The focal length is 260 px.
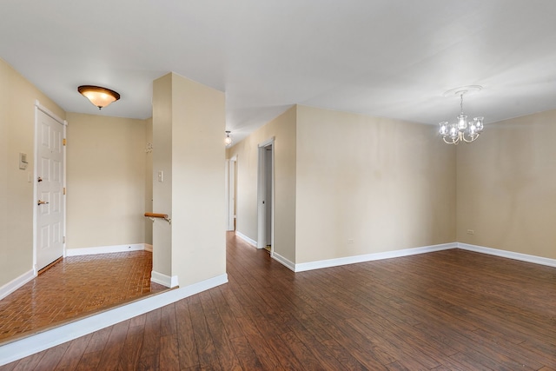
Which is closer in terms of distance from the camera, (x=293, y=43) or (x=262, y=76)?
(x=293, y=43)

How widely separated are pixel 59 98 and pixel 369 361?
15.8 feet

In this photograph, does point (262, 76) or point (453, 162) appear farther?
point (453, 162)

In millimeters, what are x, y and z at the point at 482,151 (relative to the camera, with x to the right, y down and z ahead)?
(4022, -666, 5043)

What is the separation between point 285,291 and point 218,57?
8.85 feet

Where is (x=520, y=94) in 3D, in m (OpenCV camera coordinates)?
(3.24, -1.22, 3.42)

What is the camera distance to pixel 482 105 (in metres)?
3.89

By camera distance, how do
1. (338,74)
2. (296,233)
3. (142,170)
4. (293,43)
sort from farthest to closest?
(142,170), (296,233), (338,74), (293,43)

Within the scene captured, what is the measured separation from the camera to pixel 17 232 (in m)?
2.84

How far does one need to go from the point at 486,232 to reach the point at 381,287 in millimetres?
3233

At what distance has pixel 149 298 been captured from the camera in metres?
2.61

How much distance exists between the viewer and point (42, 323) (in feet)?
6.88

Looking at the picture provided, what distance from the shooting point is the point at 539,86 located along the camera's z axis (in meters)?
3.17

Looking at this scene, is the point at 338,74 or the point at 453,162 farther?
the point at 453,162

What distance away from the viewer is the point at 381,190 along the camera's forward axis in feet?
15.1

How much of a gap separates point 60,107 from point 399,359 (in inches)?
210

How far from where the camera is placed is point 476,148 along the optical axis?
5.14 metres

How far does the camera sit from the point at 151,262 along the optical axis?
12.6 feet

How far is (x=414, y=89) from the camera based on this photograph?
3273 millimetres

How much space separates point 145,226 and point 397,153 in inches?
189

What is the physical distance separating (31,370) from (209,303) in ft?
4.58

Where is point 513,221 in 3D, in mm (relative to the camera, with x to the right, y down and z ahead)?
(4227, 638, 4598)

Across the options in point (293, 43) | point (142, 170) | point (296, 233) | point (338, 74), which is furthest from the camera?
point (142, 170)
